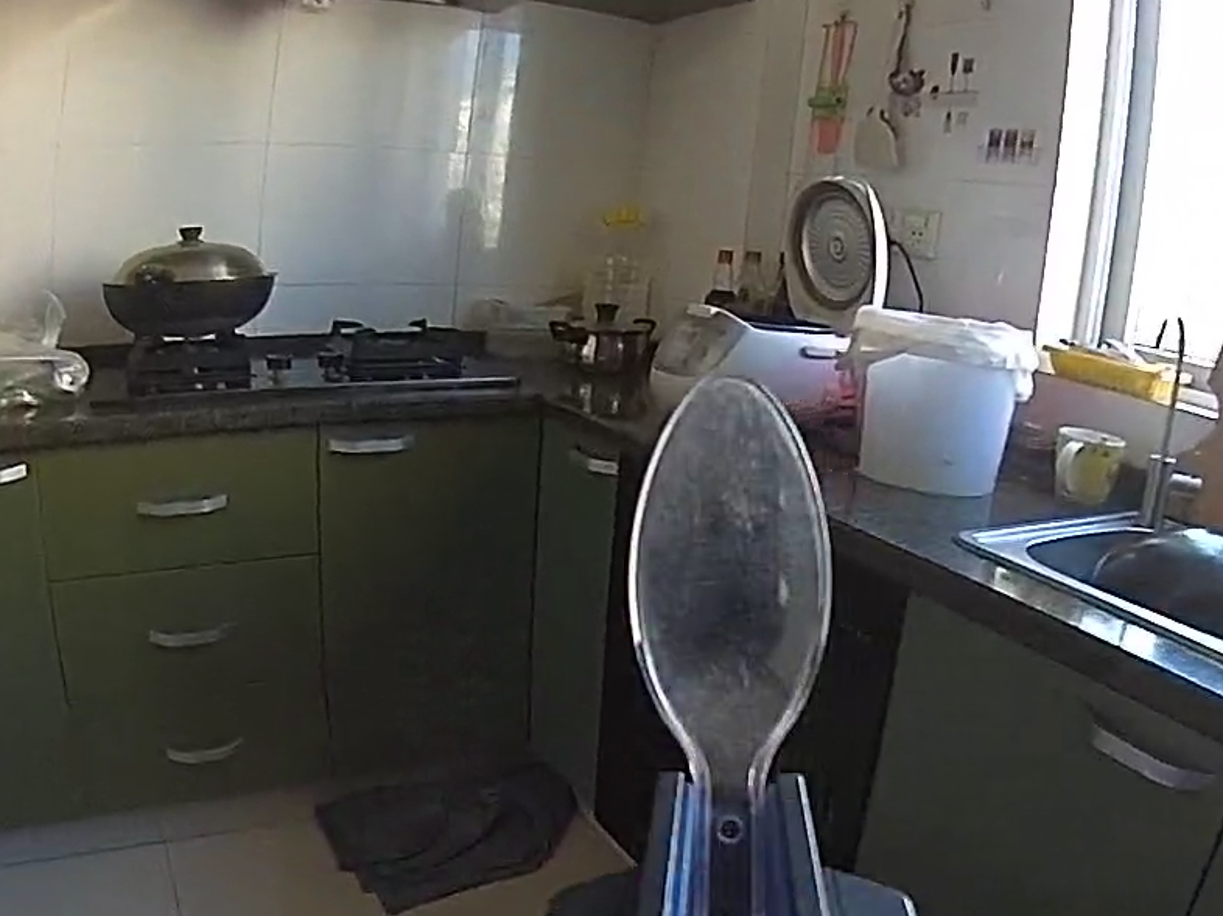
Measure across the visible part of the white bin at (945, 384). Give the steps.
True span: about 19.5 cm
Opposite edges: (862, 396), (1012, 414)
Apparent span = sqrt((1012 - 862)^2 + (414 - 396)^2) = 151 px
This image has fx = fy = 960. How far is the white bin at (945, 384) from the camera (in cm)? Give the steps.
Distance from the camera = focal length * true span / apparent span = 960 * 19.5 / 151 = 124.0 cm
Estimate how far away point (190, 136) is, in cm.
154.4
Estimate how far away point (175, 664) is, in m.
1.394
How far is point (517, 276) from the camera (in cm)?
206.3
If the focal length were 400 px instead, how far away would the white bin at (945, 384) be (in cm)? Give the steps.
Distance from the camera = focal length * true span / apparent span = 400 * 19.5 / 151 = 51.7 cm
